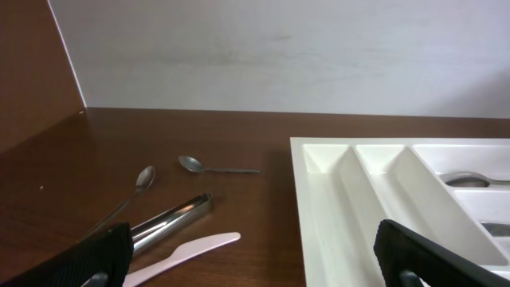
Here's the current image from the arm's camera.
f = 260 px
Query: In the gripper's own coordinates, how far up or down is the pale utensil at (204, 244) from its approach axis? A rough figure will do. Tell me briefly.
Result: Looks like 16cm down.
Query: How much do the fingers need to go left or right to get in line with the pale utensil at (204, 244)? A rough figure will do. Tell me briefly.
Result: Something like 6cm left.
Query: How far must the fingertips go to be at the spoon at (190, 163)? A rough figure will do. Tell me briefly.
Result: approx 34cm
Query: Does the TCP fall short of the pale utensil at (204, 244) after 40cm along its heading?
Result: No
